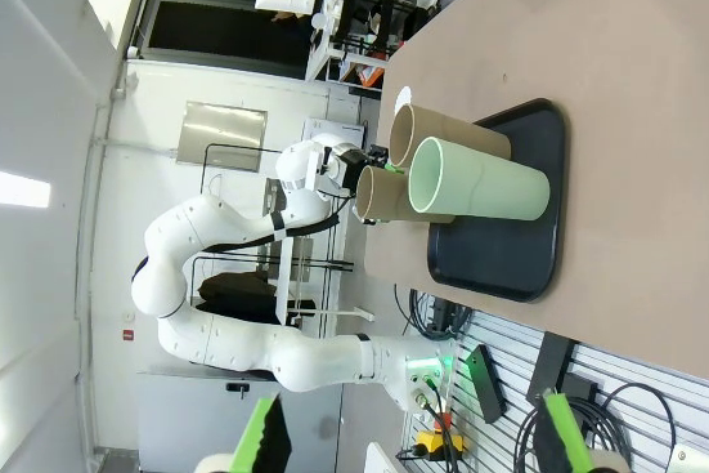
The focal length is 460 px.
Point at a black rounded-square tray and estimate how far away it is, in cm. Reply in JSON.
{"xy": [505, 258], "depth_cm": 62.6}
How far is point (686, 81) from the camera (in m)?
0.35
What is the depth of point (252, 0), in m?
4.21
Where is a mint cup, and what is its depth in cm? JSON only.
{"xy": [456, 178], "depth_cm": 48.1}
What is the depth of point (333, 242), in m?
4.52
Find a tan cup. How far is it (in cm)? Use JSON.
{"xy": [416, 123], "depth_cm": 55.5}
